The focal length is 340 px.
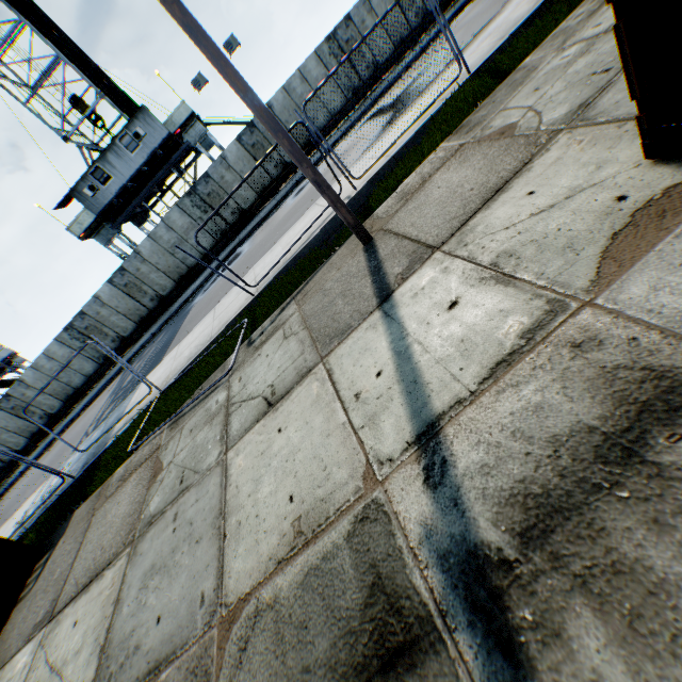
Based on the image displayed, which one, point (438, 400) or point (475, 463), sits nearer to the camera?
point (475, 463)

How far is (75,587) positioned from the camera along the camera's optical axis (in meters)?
5.36

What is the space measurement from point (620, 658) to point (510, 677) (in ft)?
1.57

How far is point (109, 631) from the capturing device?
13.1 ft

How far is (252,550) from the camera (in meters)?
3.23

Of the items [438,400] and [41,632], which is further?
[41,632]

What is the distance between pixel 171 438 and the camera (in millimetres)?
6605

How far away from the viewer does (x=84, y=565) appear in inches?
222

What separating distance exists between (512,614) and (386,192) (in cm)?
729

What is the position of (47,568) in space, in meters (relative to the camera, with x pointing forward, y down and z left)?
(6.78, 4.52, 5.83)

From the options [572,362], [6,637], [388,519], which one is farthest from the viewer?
[6,637]

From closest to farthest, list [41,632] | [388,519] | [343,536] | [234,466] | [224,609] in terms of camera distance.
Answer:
[388,519] → [343,536] → [224,609] → [234,466] → [41,632]

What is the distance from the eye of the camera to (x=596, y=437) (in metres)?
1.94

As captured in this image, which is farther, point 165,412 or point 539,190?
point 165,412

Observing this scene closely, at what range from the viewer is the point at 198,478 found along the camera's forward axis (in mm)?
4828

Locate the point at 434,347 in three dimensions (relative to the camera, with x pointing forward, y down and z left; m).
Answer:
(3.26, 0.07, -0.89)

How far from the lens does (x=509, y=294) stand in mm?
3033

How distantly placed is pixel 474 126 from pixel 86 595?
965cm

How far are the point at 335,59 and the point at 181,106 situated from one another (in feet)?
33.0

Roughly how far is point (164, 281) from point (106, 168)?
24.9ft

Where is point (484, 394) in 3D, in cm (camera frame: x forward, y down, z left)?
(259, 41, -109)

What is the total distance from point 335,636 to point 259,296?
7.74 metres

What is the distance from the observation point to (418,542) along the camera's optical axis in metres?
2.24
